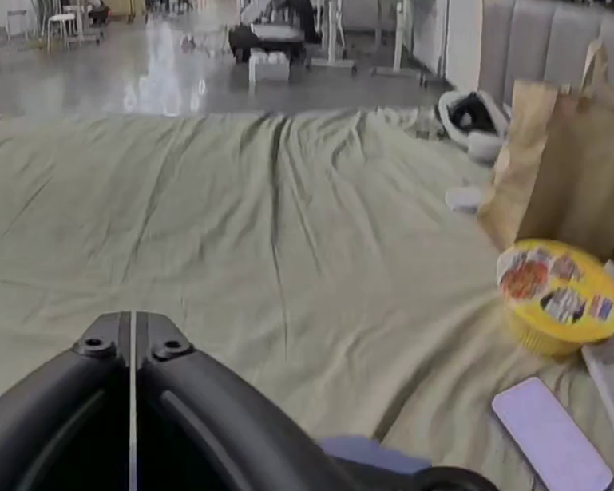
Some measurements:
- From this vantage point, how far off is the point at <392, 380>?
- Approx. 47.8 centimeters.
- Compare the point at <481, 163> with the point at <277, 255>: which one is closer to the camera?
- The point at <277, 255>.
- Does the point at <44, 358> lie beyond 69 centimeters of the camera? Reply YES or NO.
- NO.
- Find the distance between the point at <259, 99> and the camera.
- Approx. 310.0 centimeters.
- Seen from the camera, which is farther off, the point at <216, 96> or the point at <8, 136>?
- The point at <216, 96>.
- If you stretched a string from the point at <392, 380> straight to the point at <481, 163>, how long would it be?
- Approx. 64.4 centimeters.
